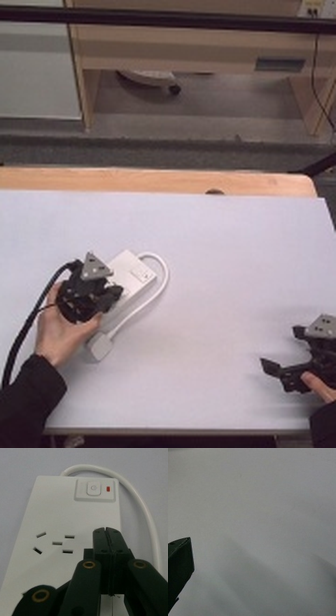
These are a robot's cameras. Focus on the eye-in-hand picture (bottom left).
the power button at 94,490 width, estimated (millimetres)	13
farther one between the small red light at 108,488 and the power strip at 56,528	small red light
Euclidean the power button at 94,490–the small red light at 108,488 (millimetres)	14
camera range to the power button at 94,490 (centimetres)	14.4
